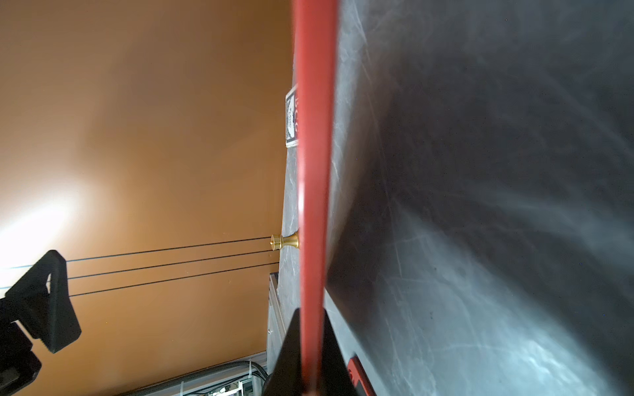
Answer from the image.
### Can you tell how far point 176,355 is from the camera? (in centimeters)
The z-distance from the camera to point 176,355 is 54.6 centimeters.

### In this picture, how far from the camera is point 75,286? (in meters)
The z-distance from the camera to point 75,286 is 0.402 meters.

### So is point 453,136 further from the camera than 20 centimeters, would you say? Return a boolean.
false

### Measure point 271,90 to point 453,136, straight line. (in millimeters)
The vector from point 271,90 to point 453,136 has a length of 352 millimeters.

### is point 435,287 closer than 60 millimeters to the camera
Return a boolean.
false

